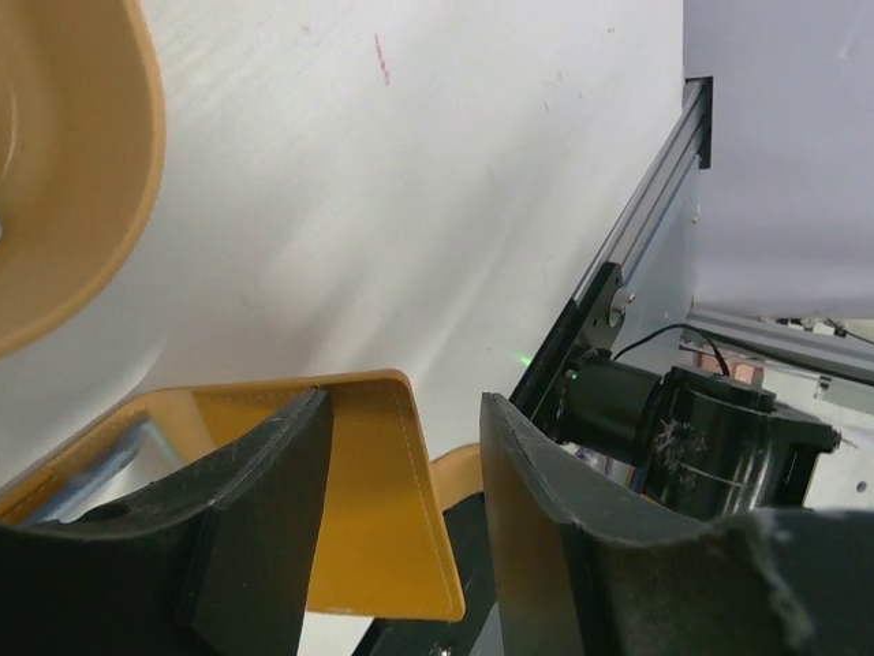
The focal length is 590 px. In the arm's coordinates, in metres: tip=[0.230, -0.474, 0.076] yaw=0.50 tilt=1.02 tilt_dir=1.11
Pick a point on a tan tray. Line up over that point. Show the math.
Tan tray: pixel (37, 67)
Spot straight below the gripper: (395, 396)
Offset right in the image ≈ -0.049 m
Offset up in the image ≈ 0.077 m
Image right, in the arm's axes = (cos(yaw), sin(yaw)) = (cos(0.50), sin(0.50)) = (0.878, 0.479)
Image up, in the arm's axes = (-sin(yaw), cos(yaw)) = (-0.479, 0.878)
Move = offset right * image right + offset up * image up = -0.049 * (0.878, 0.479) + 0.077 * (-0.479, 0.878) = (-0.080, 0.044) m
New position = tip + move = (0.230, -0.474) + (-0.080, 0.044) = (0.150, -0.430) m
Length of the move = sqrt((-0.080)^2 + 0.044^2) = 0.091 m
Already lined up (within 0.02 m)? 0.091 >= 0.02, so no
